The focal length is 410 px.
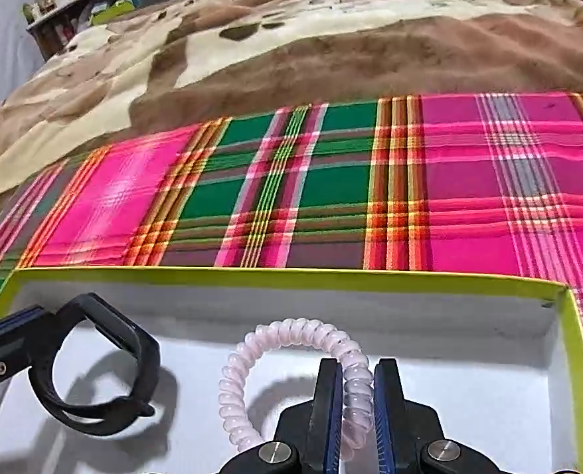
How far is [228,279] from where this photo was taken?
0.16 metres

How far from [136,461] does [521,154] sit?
251 millimetres

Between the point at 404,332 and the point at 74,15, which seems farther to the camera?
the point at 74,15

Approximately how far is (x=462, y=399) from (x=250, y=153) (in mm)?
205

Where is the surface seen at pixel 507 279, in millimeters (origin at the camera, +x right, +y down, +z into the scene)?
(69, 13, 118)

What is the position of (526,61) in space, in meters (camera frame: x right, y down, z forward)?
(0.260, -0.210, 0.382)

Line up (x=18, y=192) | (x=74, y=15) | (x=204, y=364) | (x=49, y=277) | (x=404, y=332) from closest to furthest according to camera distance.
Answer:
(x=404, y=332) < (x=204, y=364) < (x=49, y=277) < (x=18, y=192) < (x=74, y=15)

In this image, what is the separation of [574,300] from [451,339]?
0.158 feet

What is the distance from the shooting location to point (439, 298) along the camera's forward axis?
131mm

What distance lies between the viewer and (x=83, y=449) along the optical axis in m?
0.15

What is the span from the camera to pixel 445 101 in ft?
0.86

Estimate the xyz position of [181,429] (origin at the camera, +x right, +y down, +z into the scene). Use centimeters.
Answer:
(-4.6, 7.5, 14.6)

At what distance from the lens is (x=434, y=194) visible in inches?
7.93

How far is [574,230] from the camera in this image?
0.16 m

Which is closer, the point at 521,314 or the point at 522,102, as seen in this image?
the point at 521,314

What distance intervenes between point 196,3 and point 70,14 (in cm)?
161.3

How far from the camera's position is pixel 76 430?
0.517ft

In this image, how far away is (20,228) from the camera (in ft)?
1.03

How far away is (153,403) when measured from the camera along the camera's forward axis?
0.16 meters

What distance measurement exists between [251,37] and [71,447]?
63.6 centimetres

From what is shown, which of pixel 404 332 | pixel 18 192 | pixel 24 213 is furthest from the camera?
pixel 18 192

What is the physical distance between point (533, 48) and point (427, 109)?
0.31 m
